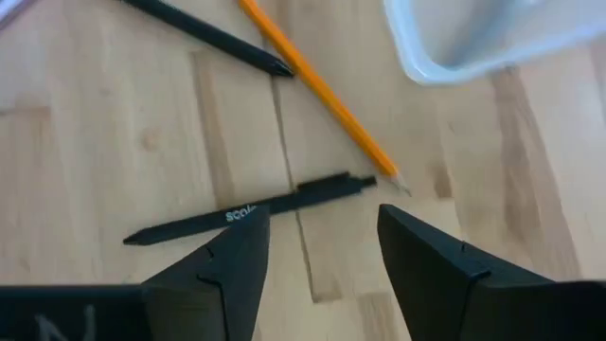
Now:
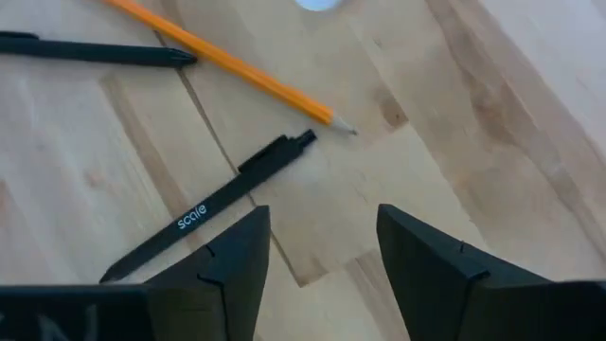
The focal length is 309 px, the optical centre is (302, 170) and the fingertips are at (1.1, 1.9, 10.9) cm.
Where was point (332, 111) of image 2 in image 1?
[396, 167]
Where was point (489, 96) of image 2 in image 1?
[519, 200]
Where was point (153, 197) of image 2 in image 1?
[204, 180]
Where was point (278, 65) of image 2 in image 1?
[362, 110]
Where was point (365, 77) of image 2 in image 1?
[430, 151]
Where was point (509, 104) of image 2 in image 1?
[531, 213]
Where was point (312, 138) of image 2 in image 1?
[372, 183]
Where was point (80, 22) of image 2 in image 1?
out of view
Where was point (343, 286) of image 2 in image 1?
[351, 314]
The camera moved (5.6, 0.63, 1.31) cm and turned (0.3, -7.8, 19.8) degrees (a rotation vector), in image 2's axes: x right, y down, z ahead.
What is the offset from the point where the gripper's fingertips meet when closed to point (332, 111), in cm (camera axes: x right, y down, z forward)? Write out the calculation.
Match in image 1: (396, 167)
Lens distortion: small
Corrected for the turn = (396, 167) rotated by (-0.3, 7.8, -19.8) degrees = (437, 128)
Parallax in x = 437 − 332 = 105 px
Pixels from centre = 437 − 302 = 135 px
Depth = (focal length × move right − pixels from centre × move ahead) / parallax = (309 × 5.6 − 135 × 1.31) / 105 = (1730.4 − 176.85) / 105 = 1553.55 / 105 = 14.8 cm
Right of the camera = (x − centre x) × depth / focal length = (332 − 302) × 14.8 / 309 = 1.4 cm
Down from the camera = (y − centre y) × depth / focal length = (111 − 170) × 14.8 / 309 = -2.8 cm
From the fingertips = (right, down, depth) − fingertips = (1.4, -2.8, 14.8) − (1.1, 1.9, 10.9) = (0.3, -4.7, 3.9) cm
Between the fingers? no
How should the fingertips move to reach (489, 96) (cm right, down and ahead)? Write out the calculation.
Match in image 1: (519, 200)
Lens distortion: small
Corrected for the turn = (519, 200) rotated by (-0.3, 7.8, -19.8) degrees = (585, 113)
Parallax in x = 585 − 489 = 96 px
Pixels from centre = 585 − 302 = 283 px
Depth = (focal length × move right − pixels from centre × move ahead) / parallax = (309 × 5.6 − 283 × 1.31) / 96 = (1730.4 − 370.73) / 96 = 1359.67 / 96 = 14.2 cm
Right of the camera = (x − centre x) × depth / focal length = (489 − 302) × 14.2 / 309 = 8.6 cm
Down from the camera = (y − centre y) × depth / focal length = (96 − 170) × 14.2 / 309 = -3.4 cm
From the fingertips = (right, down, depth) − fingertips = (8.6, -3.4, 14.2) − (1.1, 1.9, 10.9) = (7.5, -5.3, 3.3) cm
Between the fingers? no
